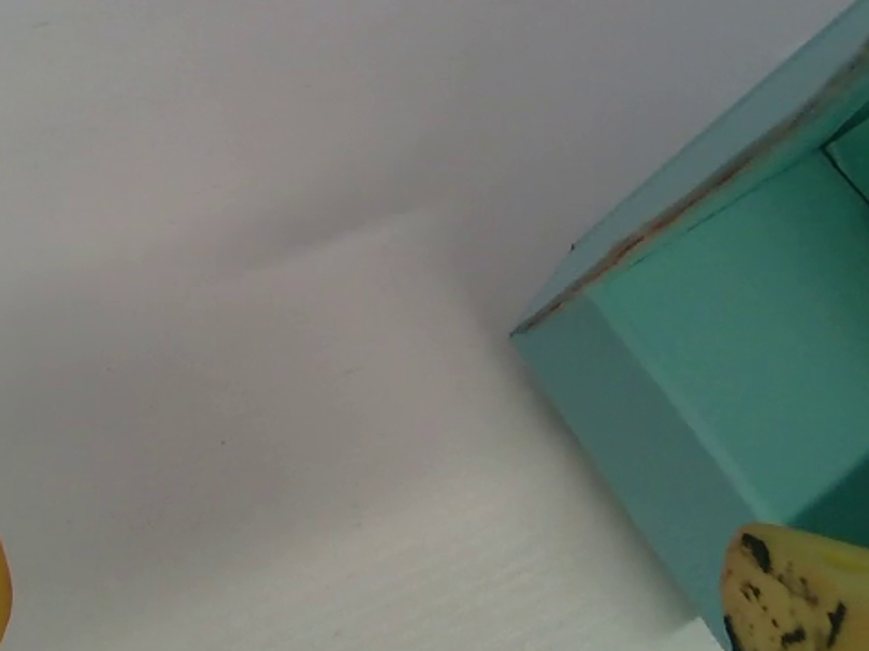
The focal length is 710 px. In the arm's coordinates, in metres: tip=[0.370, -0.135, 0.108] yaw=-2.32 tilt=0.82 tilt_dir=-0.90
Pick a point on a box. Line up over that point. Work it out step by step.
Box: at (733, 341)
Where the gripper would land: (308, 560)
Error right in the image ≈ 0.125 m
Error up in the image ≈ 0.062 m
Image right, in the arm's axes = (cos(yaw), sin(yaw)) = (cos(-2.32), sin(-2.32)) = (-0.681, -0.732)
Image up, in the arm's axes = (-sin(yaw), cos(yaw)) = (0.732, -0.681)
Move = error right × image right + error up × image up = 0.125 × (-0.681, -0.732) + 0.062 × (0.732, -0.681) = (-0.040, -0.134) m
New position = tip + move = (0.370, -0.135) + (-0.040, -0.134) = (0.330, -0.269) m
Distance to move = √((-0.040)² + (-0.134)²) = 0.140 m
Lined up to begin with (within 0.02 m)? 0.140 ≥ 0.02, so no
